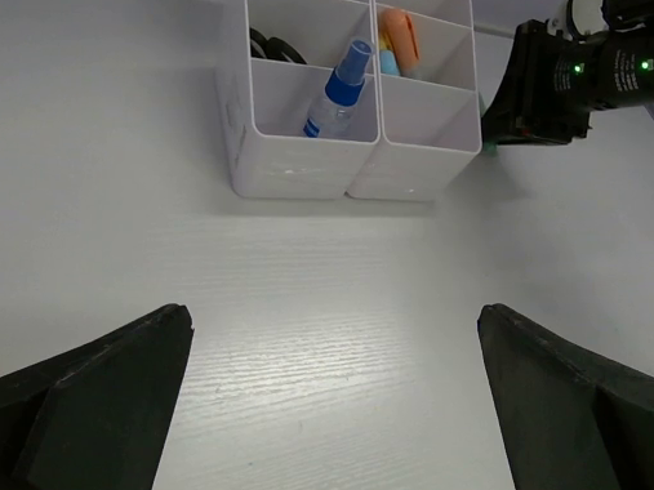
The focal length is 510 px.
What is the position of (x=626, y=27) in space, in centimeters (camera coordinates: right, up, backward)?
(21.5, 15.6, -35.2)

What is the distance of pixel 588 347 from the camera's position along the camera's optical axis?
0.422 meters

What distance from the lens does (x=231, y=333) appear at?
32.4 cm

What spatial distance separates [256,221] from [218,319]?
0.083 m

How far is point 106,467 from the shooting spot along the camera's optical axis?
0.332ft

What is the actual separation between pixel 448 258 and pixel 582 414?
0.347m

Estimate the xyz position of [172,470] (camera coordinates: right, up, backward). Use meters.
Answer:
(-0.083, -0.122, -0.272)

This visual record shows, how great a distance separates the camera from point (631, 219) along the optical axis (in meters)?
0.546

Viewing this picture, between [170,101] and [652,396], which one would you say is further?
[170,101]

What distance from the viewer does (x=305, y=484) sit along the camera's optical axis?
0.290 meters

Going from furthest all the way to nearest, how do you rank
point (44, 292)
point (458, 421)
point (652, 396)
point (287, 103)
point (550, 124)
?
1. point (550, 124)
2. point (287, 103)
3. point (458, 421)
4. point (44, 292)
5. point (652, 396)

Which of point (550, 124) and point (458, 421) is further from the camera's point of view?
point (550, 124)

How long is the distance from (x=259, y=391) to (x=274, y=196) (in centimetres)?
14.9

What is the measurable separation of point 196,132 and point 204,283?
13.1 cm

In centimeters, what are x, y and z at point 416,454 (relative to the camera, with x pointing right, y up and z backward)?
(5.8, -13.6, -32.1)

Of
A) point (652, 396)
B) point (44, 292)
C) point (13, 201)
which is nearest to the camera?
point (652, 396)

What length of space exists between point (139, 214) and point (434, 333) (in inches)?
8.90

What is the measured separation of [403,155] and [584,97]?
15.8 centimetres

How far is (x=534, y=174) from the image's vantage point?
0.526m

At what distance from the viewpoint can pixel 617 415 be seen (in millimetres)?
69

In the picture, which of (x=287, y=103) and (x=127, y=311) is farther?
(x=287, y=103)

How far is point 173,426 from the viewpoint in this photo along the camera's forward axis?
284 millimetres

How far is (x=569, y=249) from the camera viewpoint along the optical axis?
0.482 meters
